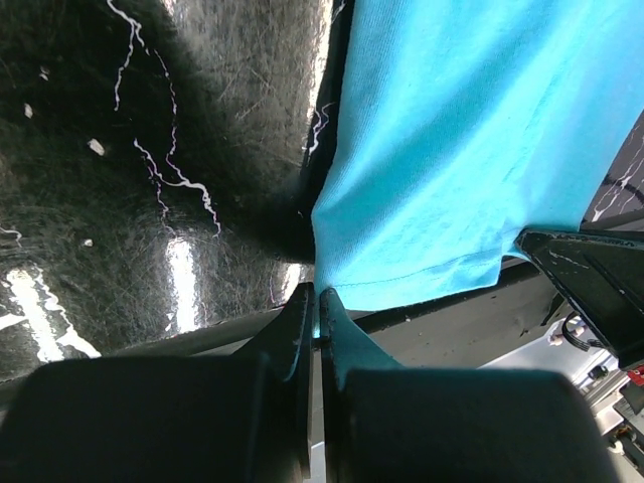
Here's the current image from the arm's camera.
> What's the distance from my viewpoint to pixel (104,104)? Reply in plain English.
I'd estimate 92 mm.
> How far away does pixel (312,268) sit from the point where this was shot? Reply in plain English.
Roughly 168 mm.
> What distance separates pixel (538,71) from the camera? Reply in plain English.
It's 148 mm away.
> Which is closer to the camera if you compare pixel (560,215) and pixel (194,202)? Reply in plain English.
Pixel (194,202) is in front.
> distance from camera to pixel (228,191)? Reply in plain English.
Close to 124 mm.
